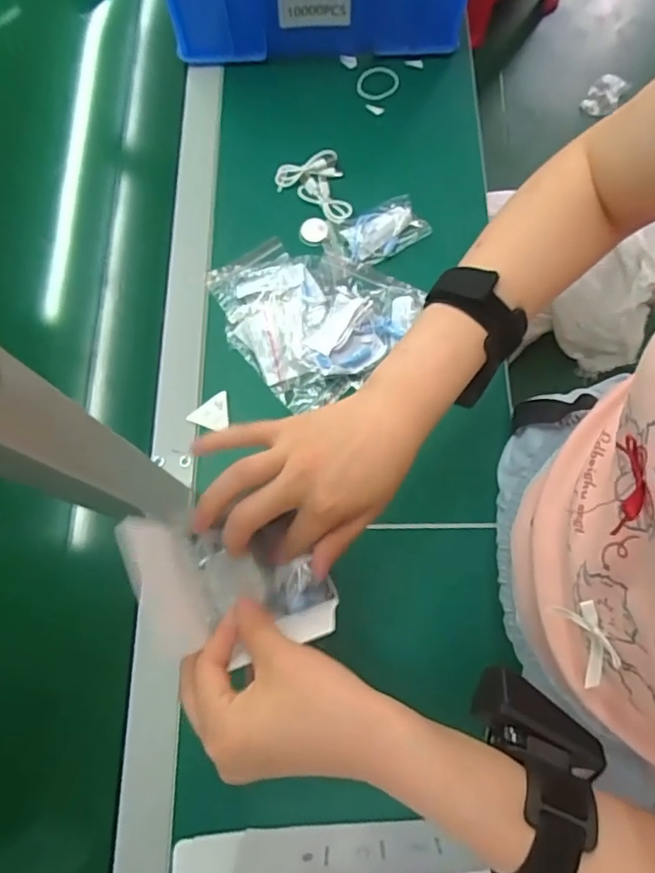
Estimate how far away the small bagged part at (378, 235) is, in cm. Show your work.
Endpoints: (348, 257), (423, 219)
Real span ≈ 8.7 cm
Apparent span = √((423 - 348)² + (257 - 219)²) = 84 px
Focal length ≈ 570 px
Distance = focal length × real span / apparent span = 570 × 8.7 / 84 = 59.0 cm
